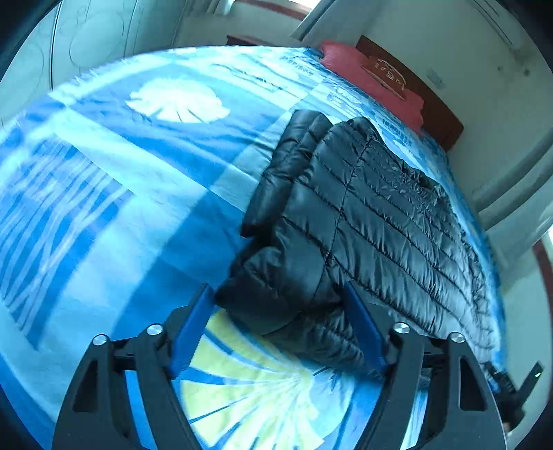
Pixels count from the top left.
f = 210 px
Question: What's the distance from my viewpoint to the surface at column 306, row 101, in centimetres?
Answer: The distance from the camera to the surface at column 306, row 101 is 37.2 cm.

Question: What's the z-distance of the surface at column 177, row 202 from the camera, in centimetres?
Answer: Seen from the camera, the surface at column 177, row 202 lies at a depth of 13.8 cm.

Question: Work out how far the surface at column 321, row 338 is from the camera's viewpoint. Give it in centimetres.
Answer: In this image, the depth of the surface at column 321, row 338 is roughly 10.7 cm.

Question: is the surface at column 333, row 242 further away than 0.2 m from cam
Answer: no

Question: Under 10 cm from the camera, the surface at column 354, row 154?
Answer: no

